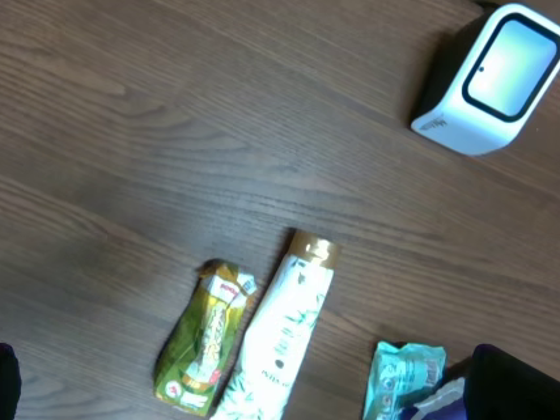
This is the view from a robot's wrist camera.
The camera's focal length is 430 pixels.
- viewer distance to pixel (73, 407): 38 cm
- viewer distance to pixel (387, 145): 47 cm
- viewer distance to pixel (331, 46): 45 cm
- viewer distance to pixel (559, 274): 54 cm
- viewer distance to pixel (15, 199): 37 cm
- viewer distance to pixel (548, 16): 49 cm
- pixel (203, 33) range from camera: 42 cm
